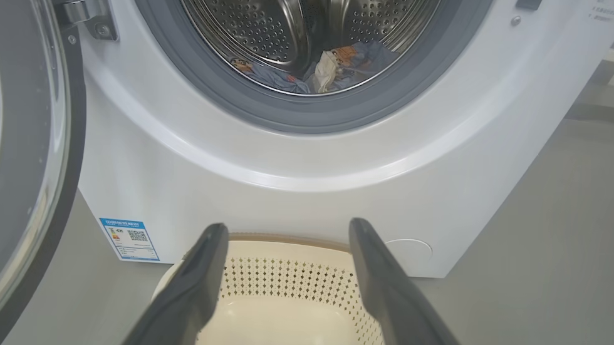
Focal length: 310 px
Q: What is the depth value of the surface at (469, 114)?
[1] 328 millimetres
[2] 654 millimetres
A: 1
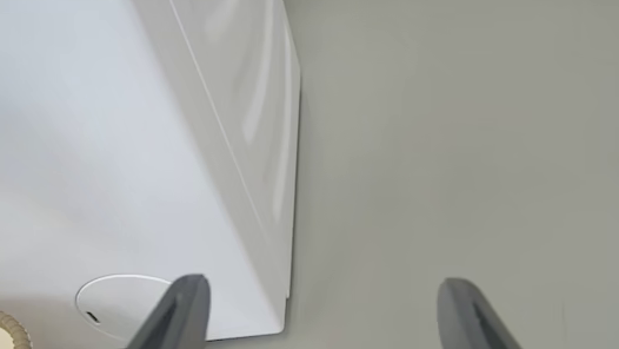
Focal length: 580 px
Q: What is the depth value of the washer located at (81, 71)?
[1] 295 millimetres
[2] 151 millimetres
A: 1
